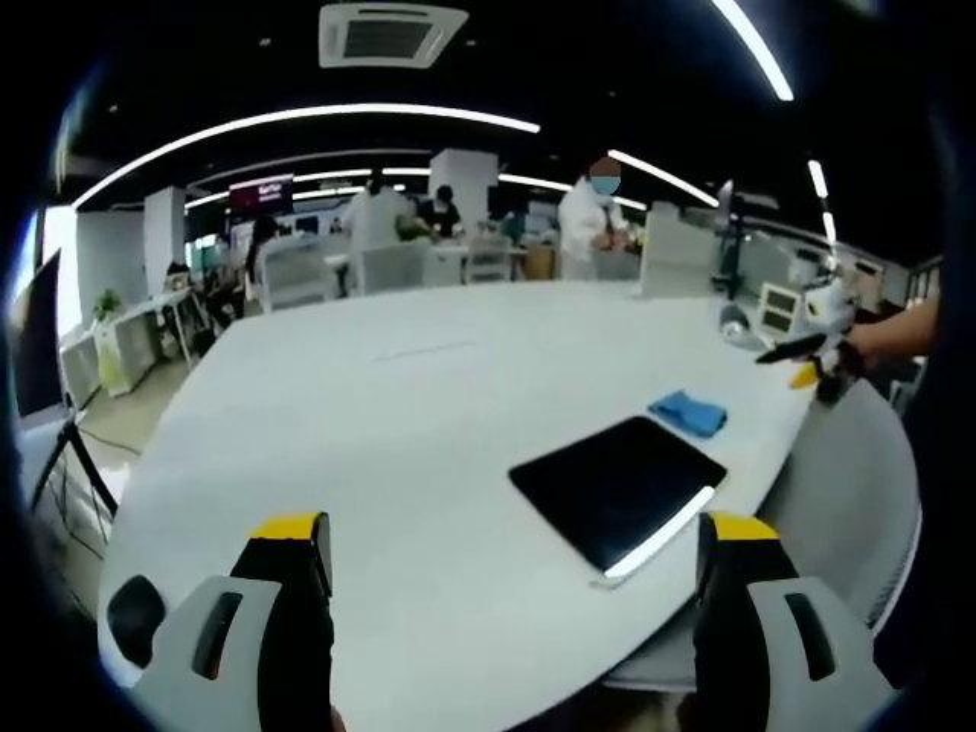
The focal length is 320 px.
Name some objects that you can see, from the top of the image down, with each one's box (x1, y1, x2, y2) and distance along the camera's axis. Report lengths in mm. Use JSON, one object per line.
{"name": "black monitor", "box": [229, 175, 293, 223], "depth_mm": 1918}
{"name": "gray chair", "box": [464, 233, 511, 284], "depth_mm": 3340}
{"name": "gray chair", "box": [258, 236, 334, 313], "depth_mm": 1795}
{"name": "gray chair", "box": [355, 241, 430, 296], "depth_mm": 1878}
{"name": "gray chair", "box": [593, 250, 640, 281], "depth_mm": 1709}
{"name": "blue cloth", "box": [648, 390, 727, 439], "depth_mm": 428}
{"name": "black tablet", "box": [509, 416, 727, 573], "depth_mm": 298}

